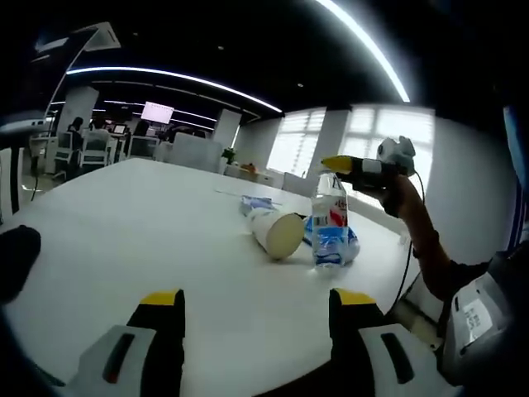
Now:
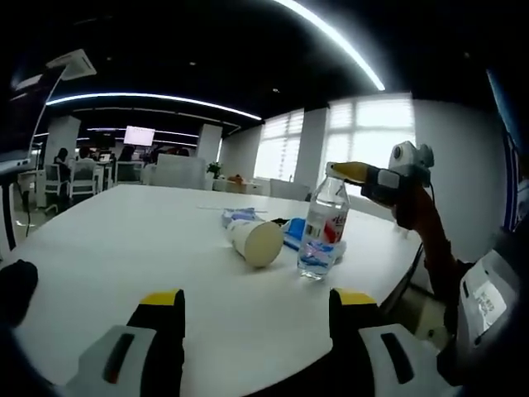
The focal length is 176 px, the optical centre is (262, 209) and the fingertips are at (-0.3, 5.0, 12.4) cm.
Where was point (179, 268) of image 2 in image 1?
[193, 252]
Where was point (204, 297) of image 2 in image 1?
[214, 286]
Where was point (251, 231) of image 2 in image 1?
[274, 222]
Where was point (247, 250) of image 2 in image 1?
[268, 240]
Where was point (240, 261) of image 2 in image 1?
[257, 251]
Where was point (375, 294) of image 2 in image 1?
[380, 300]
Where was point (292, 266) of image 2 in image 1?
[308, 261]
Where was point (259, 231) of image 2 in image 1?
[282, 222]
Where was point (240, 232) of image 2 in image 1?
[262, 222]
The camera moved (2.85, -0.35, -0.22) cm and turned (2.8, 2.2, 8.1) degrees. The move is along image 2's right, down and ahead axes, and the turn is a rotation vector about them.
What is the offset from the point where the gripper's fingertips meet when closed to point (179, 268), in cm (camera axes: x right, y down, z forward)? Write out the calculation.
In image 1: (193, 252)
Lens distortion: too large to triangulate
Depth ~ 22.2 cm
Right of the camera ~ -11.8 cm
Down from the camera ~ 8.4 cm
Offset = (right, down, depth) - fingertips = (-11.8, 8.4, 22.2) - (-0.3, 5.0, 12.4) = (-11.5, 3.4, 9.8) cm
Between the fingers? no
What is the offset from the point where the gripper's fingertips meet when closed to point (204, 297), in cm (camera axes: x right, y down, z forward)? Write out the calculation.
In image 1: (214, 286)
Lens distortion: too large to triangulate
Depth ~ 17.7 cm
Right of the camera ~ -6.7 cm
Down from the camera ~ 10.1 cm
Offset = (right, down, depth) - fingertips = (-6.7, 10.1, 17.7) - (-0.3, 5.0, 12.4) = (-6.4, 5.1, 5.3) cm
Between the fingers? no
